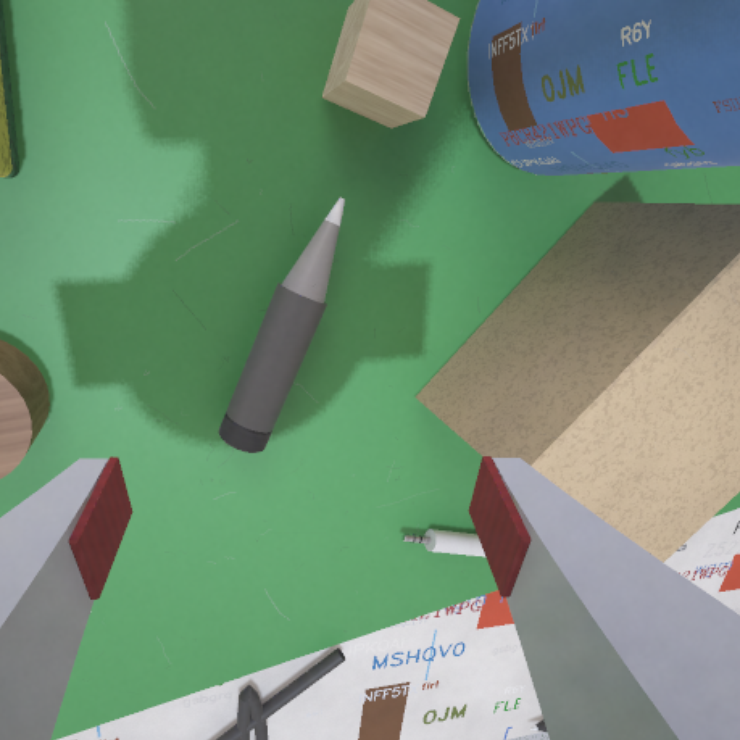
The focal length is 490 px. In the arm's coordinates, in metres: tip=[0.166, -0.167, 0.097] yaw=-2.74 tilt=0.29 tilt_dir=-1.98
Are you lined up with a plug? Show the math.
Plug: at (448, 542)
Spot straight below the gripper: (244, 343)
Offset right in the picture: about 0.088 m
Offset up in the picture: about -0.096 m
Picture right, in the arm's axes = (cos(yaw), sin(yaw)) = (cos(-2.74), sin(-2.74)) = (-0.920, -0.391)
Picture up, in the arm's axes = (-sin(yaw), cos(yaw)) = (0.391, -0.920)
Move = offset right * picture right + offset up * picture up = 0.088 * (-0.920, -0.391) + (-0.096) * (0.391, -0.920) = (-0.118, 0.054) m
New position = tip + move = (0.166, -0.167) + (-0.118, 0.054) = (0.048, -0.113) m
Length of the move = sqrt((-0.118)^2 + 0.054^2) = 0.130 m
Lined up (within 0.02 m)? 0.130 >= 0.02, so no
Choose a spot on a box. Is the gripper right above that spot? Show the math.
Box: at (648, 363)
Spot straight below the gripper: (244, 343)
Offset right in the picture: about 0.105 m
Offset up in the picture: about 0.007 m, after correcting for the viewing angle (in raw pixels, the point is below the landing spot)
Picture right, in the arm's axes = (cos(yaw), sin(yaw)) = (cos(-2.74), sin(-2.74)) = (-0.920, -0.391)
Picture up, in the arm's axes = (-sin(yaw), cos(yaw)) = (0.391, -0.920)
Move = offset right * picture right + offset up * picture up = 0.105 * (-0.920, -0.391) + 0.007 * (0.391, -0.920) = (-0.094, -0.047) m
New position = tip + move = (0.166, -0.167) + (-0.094, -0.047) = (0.072, -0.214) m
Length of the move = sqrt((-0.094)^2 + (-0.047)^2) = 0.105 m
Lined up (within 0.02 m)? 0.105 >= 0.02, so no
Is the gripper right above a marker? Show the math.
Marker: at (282, 342)
Spot straight below the gripper: (244, 343)
Offset right in the picture: about 0.011 m
Offset up in the picture: about 0.005 m
Picture right, in the arm's axes = (cos(yaw), sin(yaw)) = (cos(-2.74), sin(-2.74)) = (-0.920, -0.391)
Picture up, in the arm's axes = (-sin(yaw), cos(yaw)) = (0.391, -0.920)
Move = offset right * picture right + offset up * picture up = 0.011 * (-0.920, -0.391) + 0.005 * (0.391, -0.920) = (-0.008, -0.009) m
New position = tip + move = (0.166, -0.167) + (-0.008, -0.009) = (0.158, -0.176) m
Length of the move = sqrt((-0.008)^2 + (-0.009)^2) = 0.012 m
Lined up (within 0.02 m)? 0.012 < 0.02, so yes
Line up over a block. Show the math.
Block: at (390, 58)
Spot straight below the gripper: (244, 343)
Offset right in the picture: about 0.040 m
Offset up in the picture: about 0.085 m
Picture right, in the arm's axes = (cos(yaw), sin(yaw)) = (cos(-2.74), sin(-2.74)) = (-0.920, -0.391)
Picture up, in the arm's axes = (-sin(yaw), cos(yaw)) = (0.391, -0.920)
Move = offset right * picture right + offset up * picture up = 0.040 * (-0.920, -0.391) + 0.085 * (0.391, -0.920) = (-0.004, -0.094) m
New position = tip + move = (0.166, -0.167) + (-0.004, -0.094) = (0.162, -0.261) m
Length of the move = sqrt((-0.004)^2 + (-0.094)^2) = 0.094 m
Lined up already (within 0.02 m)? 0.094 >= 0.02, so no
